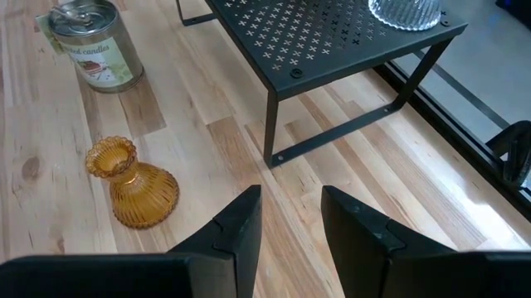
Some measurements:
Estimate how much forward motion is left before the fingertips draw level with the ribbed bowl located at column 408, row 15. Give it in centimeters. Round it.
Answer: 18 centimeters ahead.
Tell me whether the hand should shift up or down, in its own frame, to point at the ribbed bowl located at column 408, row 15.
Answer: Move the gripper up.
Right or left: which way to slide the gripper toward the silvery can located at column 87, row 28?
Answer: For the silvery can located at column 87, row 28, it's left.
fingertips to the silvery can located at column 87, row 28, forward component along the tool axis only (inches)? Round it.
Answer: Something like 9 inches.
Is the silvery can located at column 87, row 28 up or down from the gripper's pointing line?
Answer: Go up.
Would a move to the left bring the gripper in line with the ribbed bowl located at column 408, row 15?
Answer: No.
